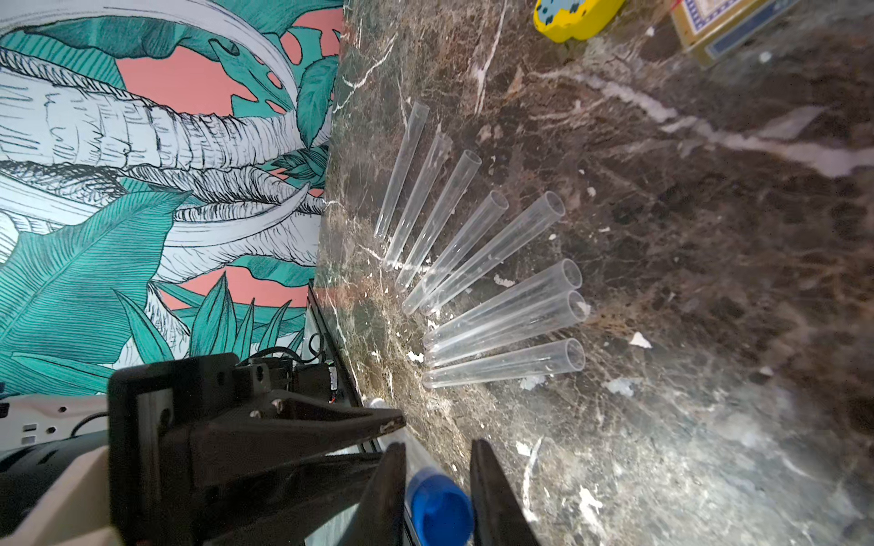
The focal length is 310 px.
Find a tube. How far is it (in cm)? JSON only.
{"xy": [420, 110], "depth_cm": 29.3}
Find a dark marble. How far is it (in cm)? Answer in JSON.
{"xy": [714, 230], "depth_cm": 11.4}
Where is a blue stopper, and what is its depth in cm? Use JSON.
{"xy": [441, 508], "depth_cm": 8.1}
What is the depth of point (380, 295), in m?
0.380
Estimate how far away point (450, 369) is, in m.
0.251
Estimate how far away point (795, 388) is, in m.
0.097
